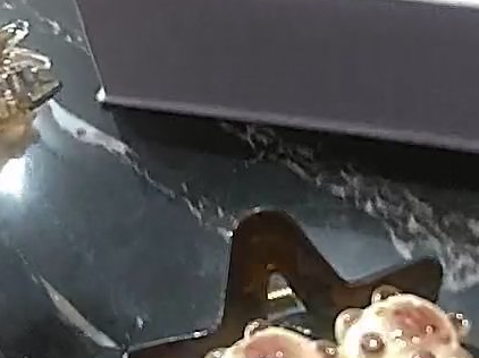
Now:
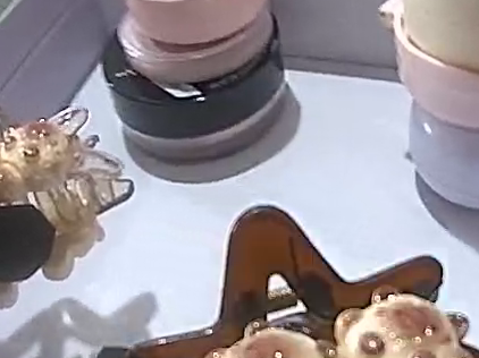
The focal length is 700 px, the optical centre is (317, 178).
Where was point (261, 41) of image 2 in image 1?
out of view
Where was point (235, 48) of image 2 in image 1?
out of view
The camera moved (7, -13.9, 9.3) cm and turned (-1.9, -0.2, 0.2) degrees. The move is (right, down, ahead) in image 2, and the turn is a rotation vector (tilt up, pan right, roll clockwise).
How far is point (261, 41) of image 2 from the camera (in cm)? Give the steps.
Match in image 1: out of view, so can't triangulate
Depth by eye ≈ 23.9 cm
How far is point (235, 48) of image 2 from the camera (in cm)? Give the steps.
Match in image 1: out of view, so can't triangulate
Depth by eye ≈ 23.1 cm
